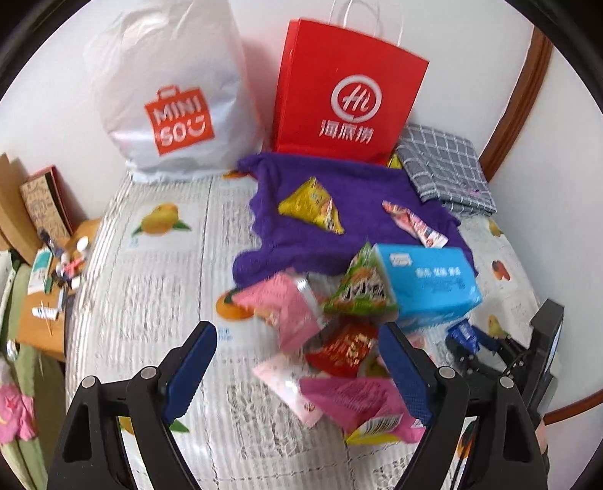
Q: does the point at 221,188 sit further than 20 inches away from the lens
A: no
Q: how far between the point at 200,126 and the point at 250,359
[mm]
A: My estimate is 302 millimetres.
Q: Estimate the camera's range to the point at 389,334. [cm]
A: Close to 9.6 centimetres.
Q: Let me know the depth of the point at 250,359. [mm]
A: That's 202 millimetres.
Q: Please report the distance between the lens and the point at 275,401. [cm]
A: That's 18.0 centimetres.
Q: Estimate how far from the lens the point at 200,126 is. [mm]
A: About 278 millimetres.
